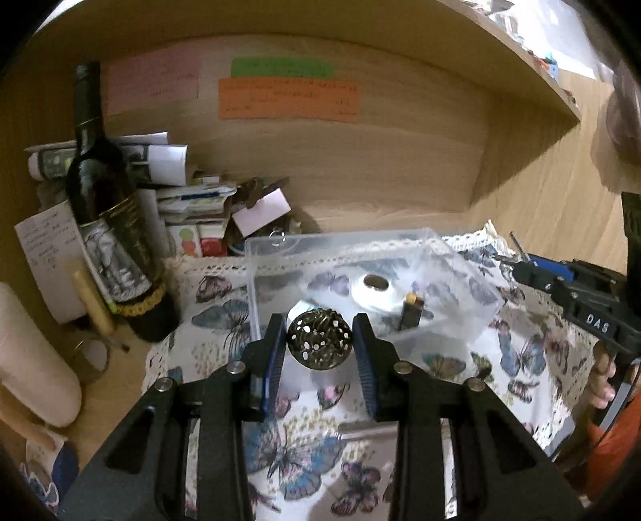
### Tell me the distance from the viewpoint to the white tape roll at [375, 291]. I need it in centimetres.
The camera is 27.2 cm from the white tape roll at [375, 291].

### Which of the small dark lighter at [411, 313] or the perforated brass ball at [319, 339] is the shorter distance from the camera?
The perforated brass ball, by the look of it.

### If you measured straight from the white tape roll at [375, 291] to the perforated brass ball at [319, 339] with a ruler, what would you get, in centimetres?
17.4 cm

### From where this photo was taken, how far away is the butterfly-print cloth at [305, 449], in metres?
I'd estimate 0.158 m.

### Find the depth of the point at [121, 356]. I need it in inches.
Approximately 7.8 in.

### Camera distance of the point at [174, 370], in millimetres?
The camera is 197 mm from the point at [174, 370].

